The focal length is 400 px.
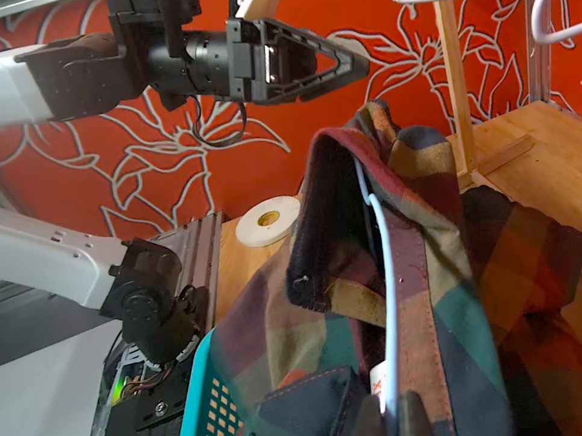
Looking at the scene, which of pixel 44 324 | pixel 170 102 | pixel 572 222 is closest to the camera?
pixel 170 102

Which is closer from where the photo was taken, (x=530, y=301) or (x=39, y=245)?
(x=530, y=301)

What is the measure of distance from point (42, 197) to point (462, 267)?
83.7 centimetres

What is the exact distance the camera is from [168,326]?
0.564 m

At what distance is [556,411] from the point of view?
21.9 centimetres

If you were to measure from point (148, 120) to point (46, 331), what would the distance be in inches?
13.82

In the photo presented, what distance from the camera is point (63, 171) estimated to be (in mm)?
816

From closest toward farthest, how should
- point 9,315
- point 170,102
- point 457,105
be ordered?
point 170,102 → point 457,105 → point 9,315

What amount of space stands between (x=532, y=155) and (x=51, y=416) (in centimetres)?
78.6

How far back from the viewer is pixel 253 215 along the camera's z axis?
31.40 inches

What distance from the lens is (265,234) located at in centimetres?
73.8

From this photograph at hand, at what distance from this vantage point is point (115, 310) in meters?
0.529

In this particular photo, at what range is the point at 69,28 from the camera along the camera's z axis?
2.290 feet

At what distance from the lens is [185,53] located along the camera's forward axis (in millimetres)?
396

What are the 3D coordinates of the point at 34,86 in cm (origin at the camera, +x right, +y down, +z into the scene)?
(-20.8, -10.7, 40.4)

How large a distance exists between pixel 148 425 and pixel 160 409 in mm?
18

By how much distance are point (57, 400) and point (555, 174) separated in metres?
0.772

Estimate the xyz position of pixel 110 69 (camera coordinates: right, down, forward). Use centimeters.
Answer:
(-14.8, -12.3, 39.2)

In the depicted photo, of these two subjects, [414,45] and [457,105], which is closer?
[457,105]

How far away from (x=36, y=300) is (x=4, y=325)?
5.2 cm

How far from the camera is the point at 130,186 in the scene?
0.840 meters

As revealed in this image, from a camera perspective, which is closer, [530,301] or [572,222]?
[530,301]

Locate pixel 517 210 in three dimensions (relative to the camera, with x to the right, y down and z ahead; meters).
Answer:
(0.210, -0.006, 0.337)
